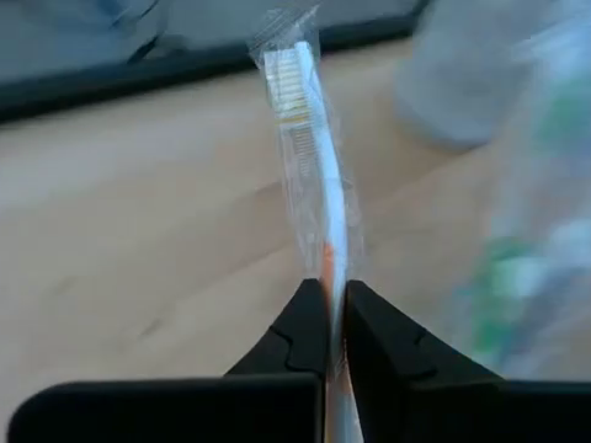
Prompt: Please report the distance between the lens and the surface at (47, 80). [millimetres]
Response: 262 millimeters

Prompt: Need depth of the surface at (378, 423) from the camera. [millimetres]
Response: 72 millimeters

Prompt: how far is the surface at (47, 80) from the surface at (192, 367) in real life
[millimetres]
Response: 210 millimeters

Prompt: Say the depth of the surface at (361, 171). [millimetres]
Response: 302 millimeters

Prompt: Out of the surface at (123, 149) and the surface at (192, 367), which one is the farther away?
Response: The surface at (123, 149)

Prompt: The surface at (84, 155) — depth, in millimetres?
Response: 253 millimeters

Prompt: Check whether the distance from the camera to the surface at (73, 180) is below 300 millimeters.
Response: Yep

